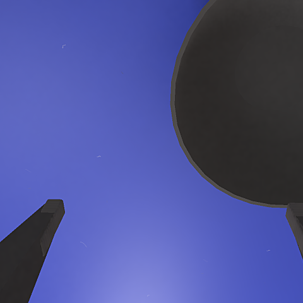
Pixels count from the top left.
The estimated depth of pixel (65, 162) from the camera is 347 millimeters.
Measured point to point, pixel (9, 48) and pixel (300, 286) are 423 millimeters apart.
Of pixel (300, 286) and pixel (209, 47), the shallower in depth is pixel (209, 47).
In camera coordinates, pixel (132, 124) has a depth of 322 millimeters.
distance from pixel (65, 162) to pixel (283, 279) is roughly 301 millimeters
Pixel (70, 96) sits 313 millimeters from the camera.
